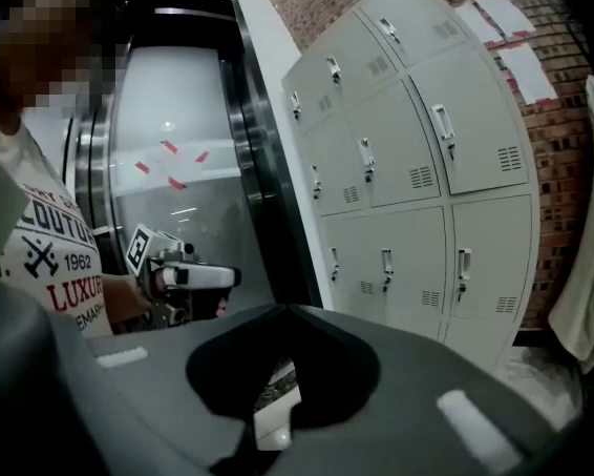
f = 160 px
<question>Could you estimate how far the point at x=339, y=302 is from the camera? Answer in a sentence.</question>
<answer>It's roughly 91.2 cm from the lens.</answer>
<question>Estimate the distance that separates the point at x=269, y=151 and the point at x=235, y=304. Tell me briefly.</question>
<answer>Close to 84.4 cm.</answer>
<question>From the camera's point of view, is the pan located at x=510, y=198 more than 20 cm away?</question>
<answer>I can't see the pan here.</answer>
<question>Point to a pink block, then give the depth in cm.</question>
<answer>There isn't a pink block in this view.</answer>
